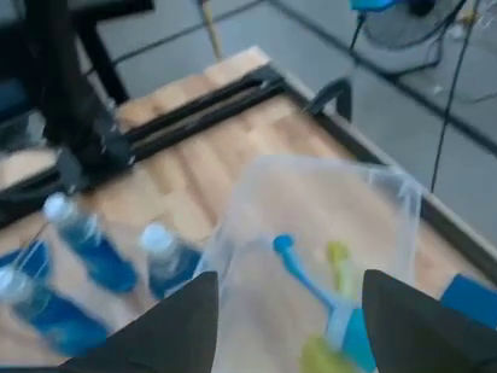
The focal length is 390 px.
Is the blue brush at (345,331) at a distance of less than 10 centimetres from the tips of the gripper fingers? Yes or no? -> no
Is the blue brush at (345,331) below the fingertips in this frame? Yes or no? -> yes
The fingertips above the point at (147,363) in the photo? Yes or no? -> yes
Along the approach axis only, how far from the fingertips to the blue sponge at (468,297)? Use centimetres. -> 30.0
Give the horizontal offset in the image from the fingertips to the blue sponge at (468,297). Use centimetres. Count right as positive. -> 23.7
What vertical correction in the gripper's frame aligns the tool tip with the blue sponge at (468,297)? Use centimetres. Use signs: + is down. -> 19.0
